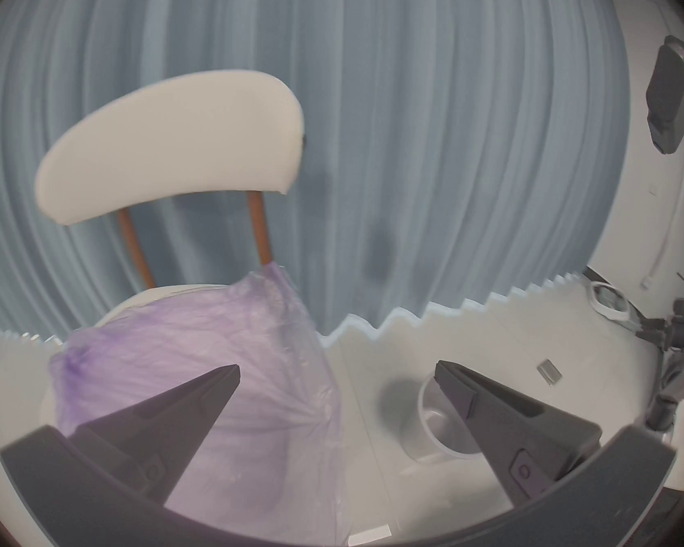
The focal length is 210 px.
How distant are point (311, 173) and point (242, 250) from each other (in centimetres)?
26.0

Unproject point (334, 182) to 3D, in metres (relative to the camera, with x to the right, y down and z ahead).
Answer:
(-0.016, -0.206, 0.453)

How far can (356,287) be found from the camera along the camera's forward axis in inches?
29.26

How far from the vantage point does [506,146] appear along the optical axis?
51.1 cm

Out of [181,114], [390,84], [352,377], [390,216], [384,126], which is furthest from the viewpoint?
[352,377]

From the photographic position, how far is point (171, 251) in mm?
425

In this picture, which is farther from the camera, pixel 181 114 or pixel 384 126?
pixel 384 126

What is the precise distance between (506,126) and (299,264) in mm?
799

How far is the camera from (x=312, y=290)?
640mm

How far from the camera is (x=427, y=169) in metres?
0.557

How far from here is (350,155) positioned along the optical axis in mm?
451

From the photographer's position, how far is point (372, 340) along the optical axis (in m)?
0.812

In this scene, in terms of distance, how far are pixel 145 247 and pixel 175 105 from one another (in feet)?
1.121

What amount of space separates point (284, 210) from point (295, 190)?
57 mm

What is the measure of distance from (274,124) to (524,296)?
1.503 meters

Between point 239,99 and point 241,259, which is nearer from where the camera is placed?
point 239,99

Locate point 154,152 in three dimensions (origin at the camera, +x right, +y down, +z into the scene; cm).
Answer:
(-28.8, -18.2, 22.1)

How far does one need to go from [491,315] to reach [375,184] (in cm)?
90.1

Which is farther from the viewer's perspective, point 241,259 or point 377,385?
point 377,385

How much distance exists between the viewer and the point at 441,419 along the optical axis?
53.0 centimetres

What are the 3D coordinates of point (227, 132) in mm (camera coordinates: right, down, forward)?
(-156, -191, 228)

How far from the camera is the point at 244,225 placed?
0.474 meters

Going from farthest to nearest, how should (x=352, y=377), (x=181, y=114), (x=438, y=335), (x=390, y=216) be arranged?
(x=438, y=335)
(x=352, y=377)
(x=390, y=216)
(x=181, y=114)
